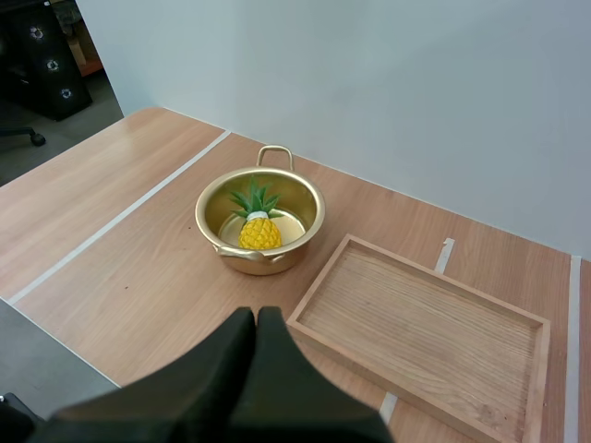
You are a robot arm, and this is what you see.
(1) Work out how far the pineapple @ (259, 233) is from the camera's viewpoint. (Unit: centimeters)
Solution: about 45.8 cm
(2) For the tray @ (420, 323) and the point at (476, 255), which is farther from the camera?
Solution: the point at (476, 255)
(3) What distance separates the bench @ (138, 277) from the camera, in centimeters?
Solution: about 46.9 cm
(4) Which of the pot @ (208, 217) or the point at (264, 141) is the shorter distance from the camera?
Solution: the pot @ (208, 217)
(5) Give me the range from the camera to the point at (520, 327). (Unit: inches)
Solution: about 16.5 in
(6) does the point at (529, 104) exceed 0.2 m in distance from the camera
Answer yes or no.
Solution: yes
